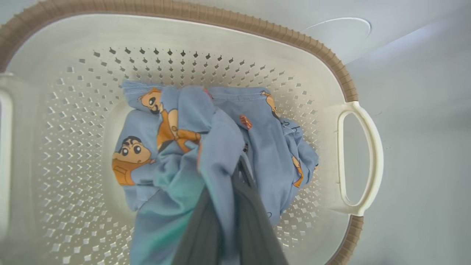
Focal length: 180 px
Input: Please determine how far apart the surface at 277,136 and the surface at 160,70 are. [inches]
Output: 5.4 inches
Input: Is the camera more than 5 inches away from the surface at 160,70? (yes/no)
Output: yes
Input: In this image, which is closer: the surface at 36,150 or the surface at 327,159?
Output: the surface at 36,150
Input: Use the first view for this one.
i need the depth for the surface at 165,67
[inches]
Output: 7.3 inches
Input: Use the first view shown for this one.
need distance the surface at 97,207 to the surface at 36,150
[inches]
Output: 3.8 inches
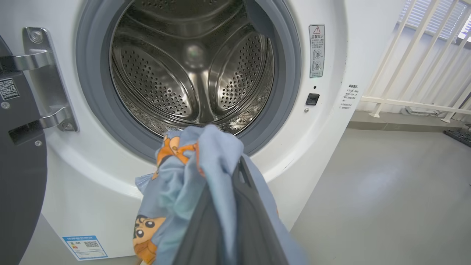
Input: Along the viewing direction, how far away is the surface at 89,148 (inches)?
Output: 11.5 inches
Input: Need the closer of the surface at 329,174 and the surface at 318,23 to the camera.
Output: the surface at 318,23
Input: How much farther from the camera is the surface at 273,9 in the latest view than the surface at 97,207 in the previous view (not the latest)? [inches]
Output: 1.4 inches
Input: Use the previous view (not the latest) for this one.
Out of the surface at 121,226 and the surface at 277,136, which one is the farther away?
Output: the surface at 121,226
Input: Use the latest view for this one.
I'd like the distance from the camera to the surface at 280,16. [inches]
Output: 9.5 inches
